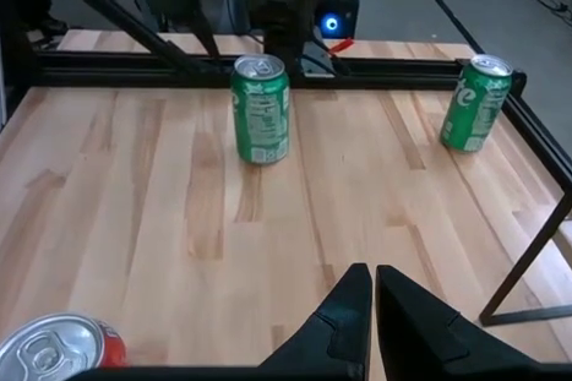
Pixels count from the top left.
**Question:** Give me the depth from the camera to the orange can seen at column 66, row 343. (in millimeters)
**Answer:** Approximately 212 millimeters

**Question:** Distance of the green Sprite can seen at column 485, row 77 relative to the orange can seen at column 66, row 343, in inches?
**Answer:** Approximately 19.2 inches

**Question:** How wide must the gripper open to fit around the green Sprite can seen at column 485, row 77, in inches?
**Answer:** Approximately 2.4 inches

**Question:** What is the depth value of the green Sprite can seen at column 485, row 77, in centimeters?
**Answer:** Approximately 48.8 centimeters

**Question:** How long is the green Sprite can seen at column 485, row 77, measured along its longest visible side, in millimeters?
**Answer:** Approximately 125 millimeters

